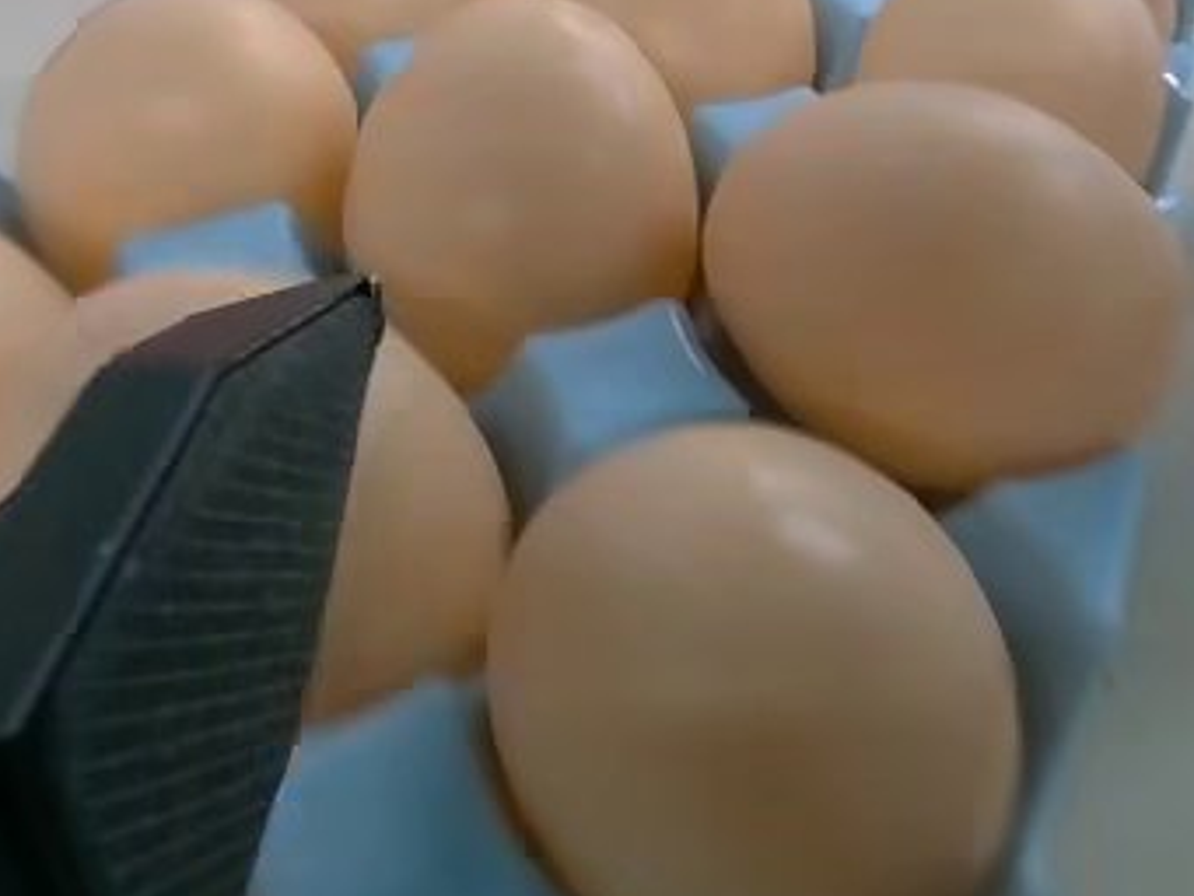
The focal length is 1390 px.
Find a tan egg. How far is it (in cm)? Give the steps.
Location: (940, 274)
Endpoints: (736, 160), (1157, 403)
Size in pixels = sqrt((1157 - 736)^2 + (403 - 160)^2) = 486 px
Actual size: about 4.8 cm
Depth = focal length * actual size / size in pixels = 1390 * 4.8 / 486 = 13.7 cm
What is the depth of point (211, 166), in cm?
14.9
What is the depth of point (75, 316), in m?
0.120
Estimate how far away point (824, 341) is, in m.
0.130
